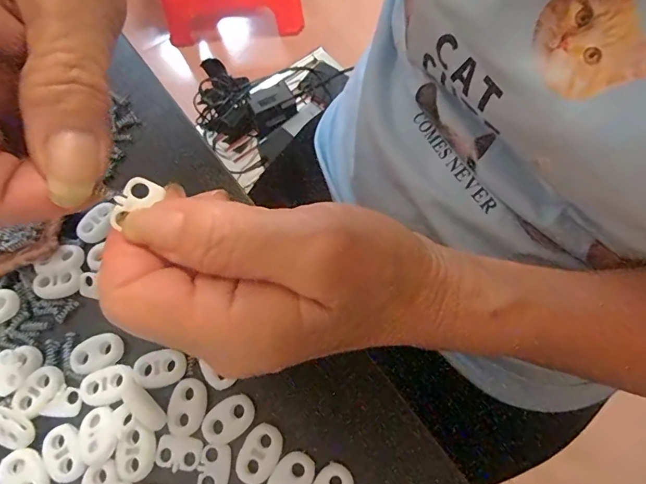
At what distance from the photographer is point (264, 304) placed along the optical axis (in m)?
0.117

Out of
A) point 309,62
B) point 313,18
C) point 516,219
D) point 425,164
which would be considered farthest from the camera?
point 313,18

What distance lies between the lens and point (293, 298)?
0.388 ft

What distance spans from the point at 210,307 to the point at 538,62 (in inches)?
6.21

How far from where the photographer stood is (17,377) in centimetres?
17.7

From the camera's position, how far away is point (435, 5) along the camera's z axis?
0.648 ft

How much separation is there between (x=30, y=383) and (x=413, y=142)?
0.239m

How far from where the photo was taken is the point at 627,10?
0.481 feet

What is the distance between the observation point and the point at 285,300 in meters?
0.118

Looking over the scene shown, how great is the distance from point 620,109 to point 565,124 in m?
0.020

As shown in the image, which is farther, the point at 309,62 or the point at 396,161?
the point at 309,62

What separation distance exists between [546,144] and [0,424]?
0.848 feet

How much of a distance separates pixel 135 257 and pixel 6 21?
2.80 inches

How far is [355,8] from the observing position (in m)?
1.531

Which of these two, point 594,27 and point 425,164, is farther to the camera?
point 425,164

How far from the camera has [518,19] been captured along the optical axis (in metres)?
0.166

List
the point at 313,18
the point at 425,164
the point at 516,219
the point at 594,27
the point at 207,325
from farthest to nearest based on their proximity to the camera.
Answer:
1. the point at 313,18
2. the point at 425,164
3. the point at 516,219
4. the point at 594,27
5. the point at 207,325

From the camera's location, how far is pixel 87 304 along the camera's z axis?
0.645 ft

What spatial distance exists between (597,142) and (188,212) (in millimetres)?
156

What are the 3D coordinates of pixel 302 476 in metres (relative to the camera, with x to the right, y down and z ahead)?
(-0.008, 0.092, 0.163)

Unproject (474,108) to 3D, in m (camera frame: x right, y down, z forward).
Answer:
(0.076, -0.067, 0.207)

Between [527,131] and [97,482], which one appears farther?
[527,131]

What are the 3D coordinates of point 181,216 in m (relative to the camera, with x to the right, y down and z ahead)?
(-0.043, -0.008, 0.125)
